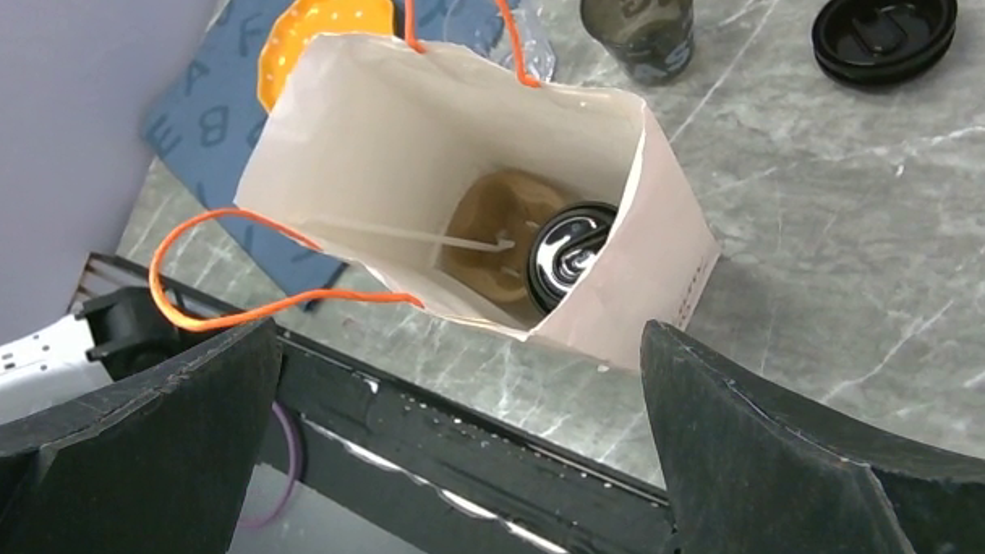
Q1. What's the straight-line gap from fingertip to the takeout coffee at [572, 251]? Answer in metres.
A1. 0.284 metres away.

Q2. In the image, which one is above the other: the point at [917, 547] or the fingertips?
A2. The fingertips appear above the point at [917, 547] in the image.

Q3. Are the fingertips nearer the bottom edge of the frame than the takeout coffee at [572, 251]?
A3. Yes.

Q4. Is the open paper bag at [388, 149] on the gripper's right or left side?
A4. My answer: left.

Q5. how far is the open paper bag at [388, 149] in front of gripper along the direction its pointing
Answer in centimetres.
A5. 26.6 centimetres from the fingertips.

